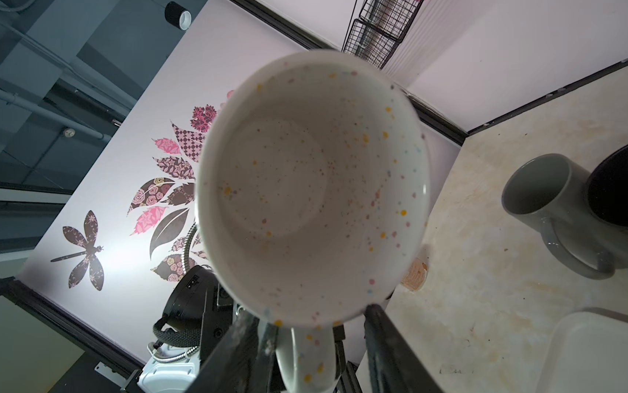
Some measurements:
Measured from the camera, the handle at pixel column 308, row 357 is 11 centimetres away.
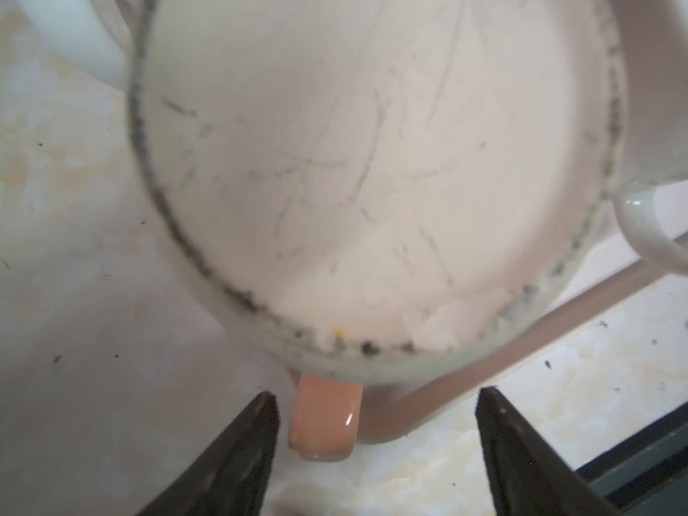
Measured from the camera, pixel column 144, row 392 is 14 centimetres away.
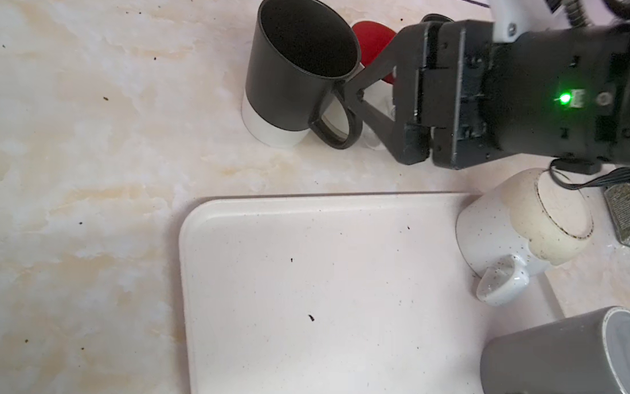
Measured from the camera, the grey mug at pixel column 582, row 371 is 26 centimetres away.
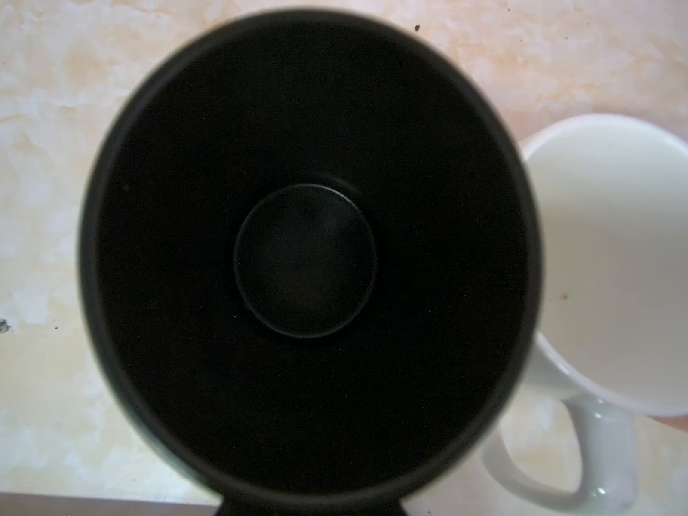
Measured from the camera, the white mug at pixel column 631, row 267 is 13 centimetres away.
